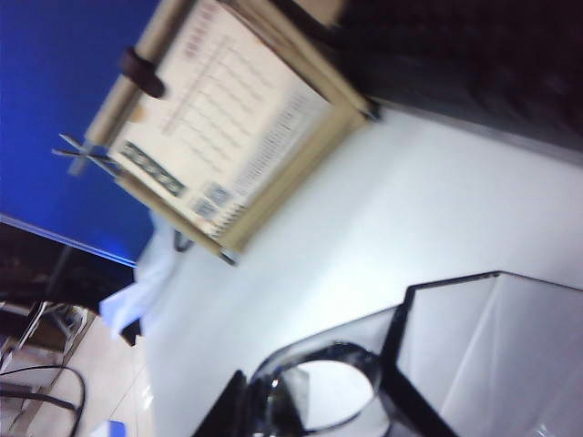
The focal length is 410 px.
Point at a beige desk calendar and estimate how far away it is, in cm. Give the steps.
Location: (253, 108)
Endpoints: (140, 40), (294, 187)
Size in pixels = √((294 − 140)² + (187 − 40)²) = 213 px
True size ≈ 15.9 cm
Distance from the camera = focal length × true size ÷ size in pixels = 410 × 15.9 ÷ 213 = 30.6 cm
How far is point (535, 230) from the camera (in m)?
0.187
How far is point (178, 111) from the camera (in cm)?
32.3
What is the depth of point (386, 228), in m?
0.257
